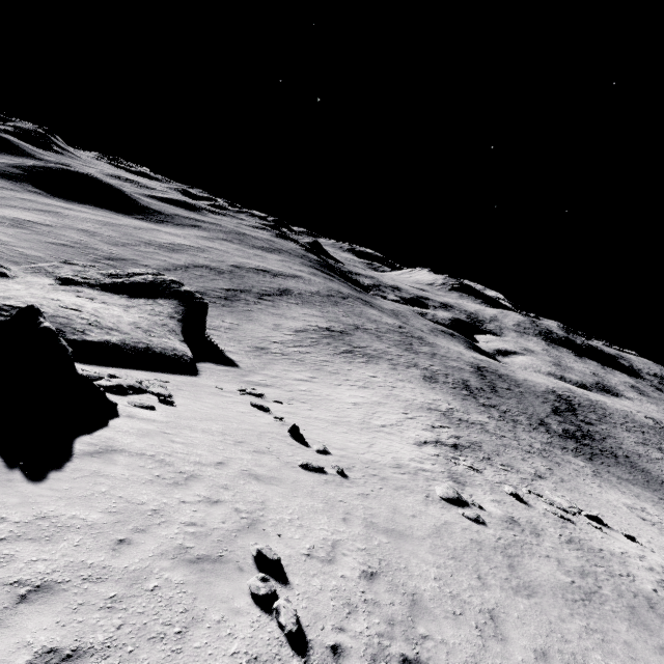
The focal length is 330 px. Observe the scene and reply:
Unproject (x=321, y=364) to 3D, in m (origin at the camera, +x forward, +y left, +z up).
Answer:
(39.94, 1.31, -3.93)

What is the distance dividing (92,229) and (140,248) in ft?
45.6

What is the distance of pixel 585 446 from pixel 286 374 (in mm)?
43996

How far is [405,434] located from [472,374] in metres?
41.6

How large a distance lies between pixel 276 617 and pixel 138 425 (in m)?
7.80

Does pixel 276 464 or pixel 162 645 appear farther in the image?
pixel 276 464

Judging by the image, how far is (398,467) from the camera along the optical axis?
54.3 ft

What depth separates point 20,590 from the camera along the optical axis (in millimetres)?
4449

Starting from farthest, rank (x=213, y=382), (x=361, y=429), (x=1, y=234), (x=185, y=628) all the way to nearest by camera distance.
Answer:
(x=1, y=234), (x=213, y=382), (x=361, y=429), (x=185, y=628)

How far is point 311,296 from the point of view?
255 ft

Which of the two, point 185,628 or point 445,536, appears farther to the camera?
point 445,536

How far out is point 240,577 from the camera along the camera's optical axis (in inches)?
246

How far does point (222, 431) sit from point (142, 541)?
293 inches

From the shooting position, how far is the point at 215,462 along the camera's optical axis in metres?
10.1

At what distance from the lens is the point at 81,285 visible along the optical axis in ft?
107

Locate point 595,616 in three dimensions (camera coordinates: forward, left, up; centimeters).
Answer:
(974, -772, -836)

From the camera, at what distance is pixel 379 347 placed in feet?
185

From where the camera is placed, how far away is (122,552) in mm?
5703

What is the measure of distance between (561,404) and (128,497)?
7478 centimetres

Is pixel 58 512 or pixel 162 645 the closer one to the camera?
pixel 162 645

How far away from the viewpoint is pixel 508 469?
24.5 meters

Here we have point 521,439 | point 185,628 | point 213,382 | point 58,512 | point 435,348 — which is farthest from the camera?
point 435,348

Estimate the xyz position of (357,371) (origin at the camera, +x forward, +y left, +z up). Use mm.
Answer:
(40656, -3113, -4891)
